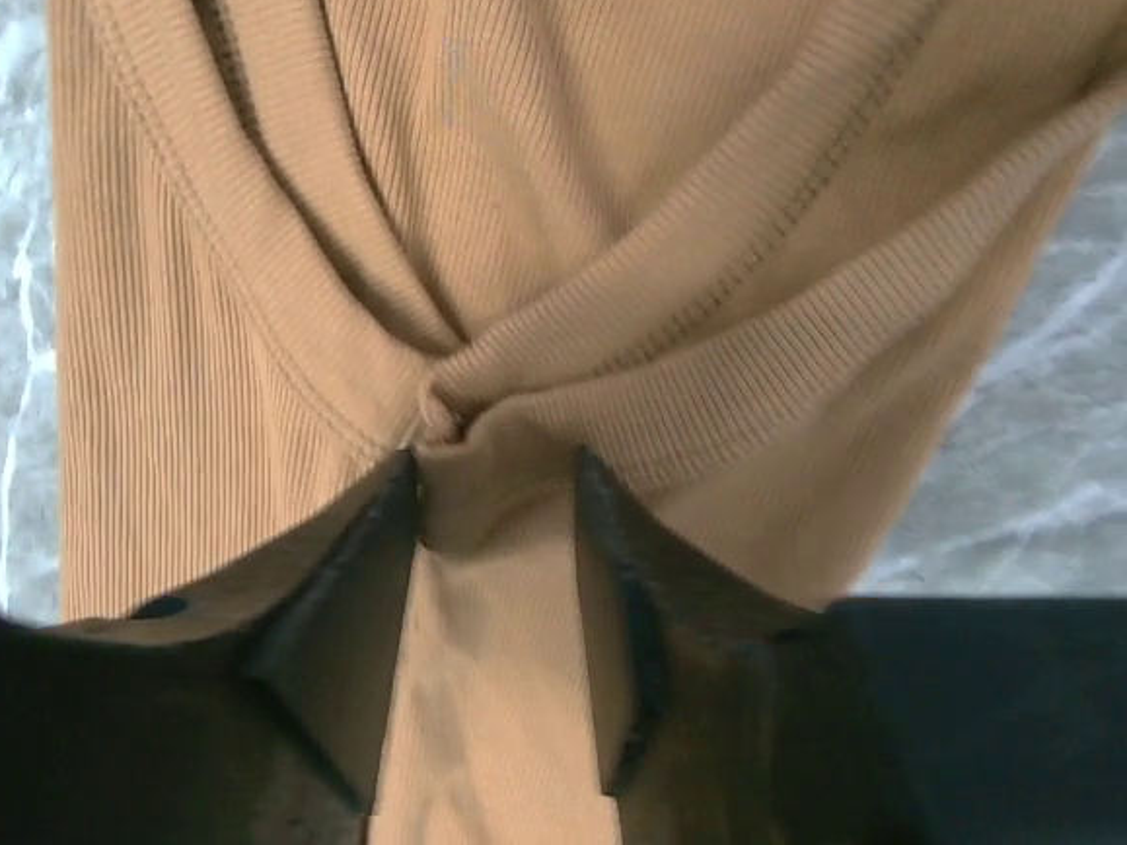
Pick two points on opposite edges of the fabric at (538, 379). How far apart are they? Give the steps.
Real size: about 19.1 cm
Opposite edges: (61, 379), (970, 379)
Size in pixels = 970 - 61 = 909 px
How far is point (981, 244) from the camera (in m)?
0.124
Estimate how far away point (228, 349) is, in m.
0.165
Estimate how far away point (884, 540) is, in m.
0.157
